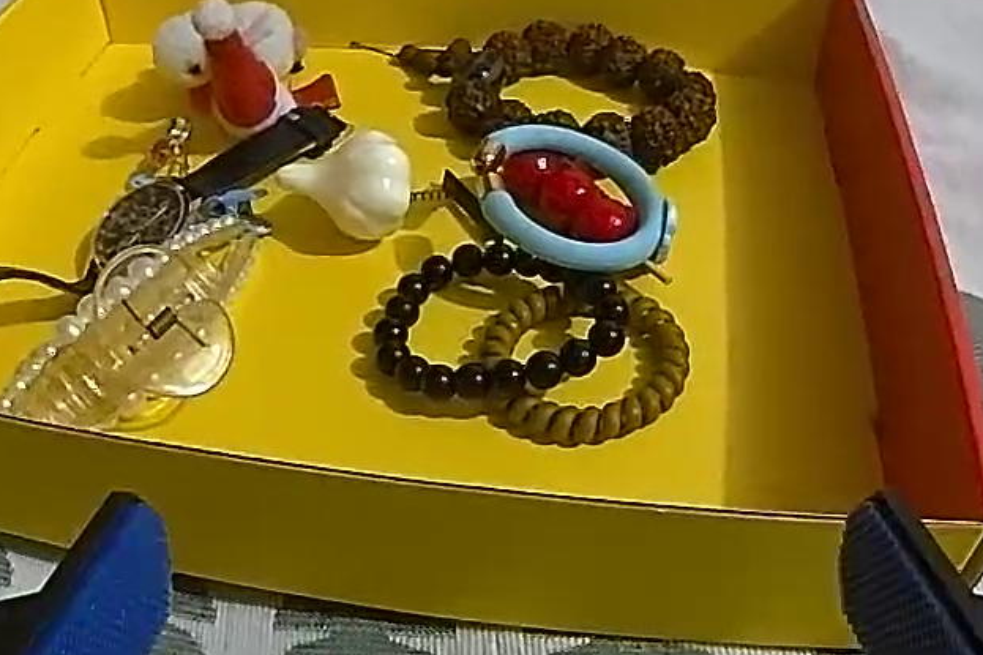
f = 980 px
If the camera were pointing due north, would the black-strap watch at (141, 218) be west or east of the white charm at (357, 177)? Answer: West
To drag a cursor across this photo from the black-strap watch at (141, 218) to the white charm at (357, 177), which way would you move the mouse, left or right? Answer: Right
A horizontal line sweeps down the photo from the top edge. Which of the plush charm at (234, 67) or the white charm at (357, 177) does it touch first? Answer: The plush charm
